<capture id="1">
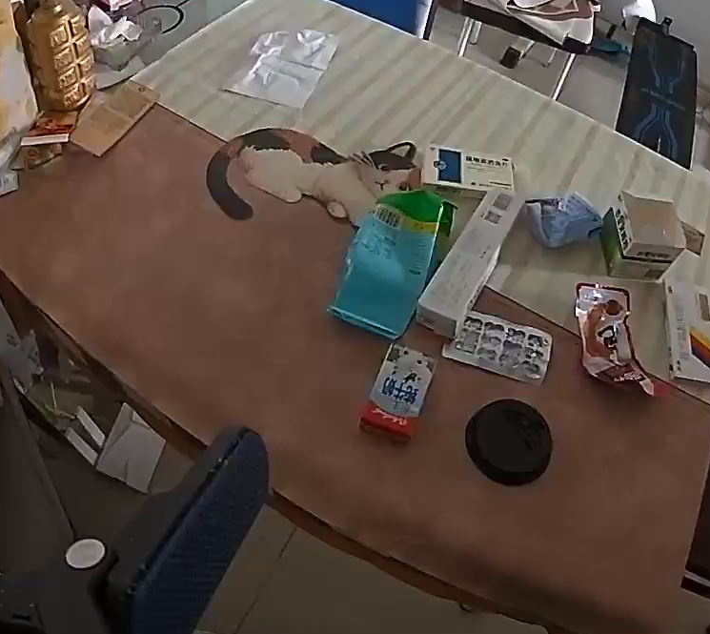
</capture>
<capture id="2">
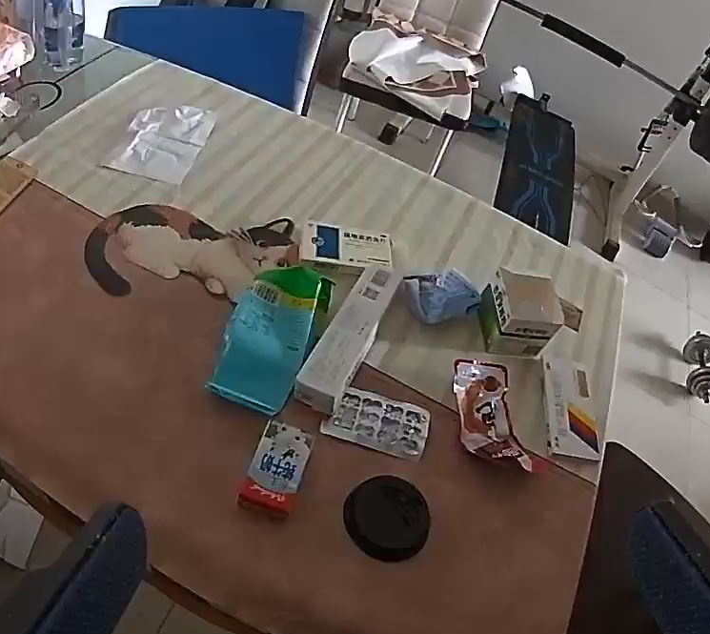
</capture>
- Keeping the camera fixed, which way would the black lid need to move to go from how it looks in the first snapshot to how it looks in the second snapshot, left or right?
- left
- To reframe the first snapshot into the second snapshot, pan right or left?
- right
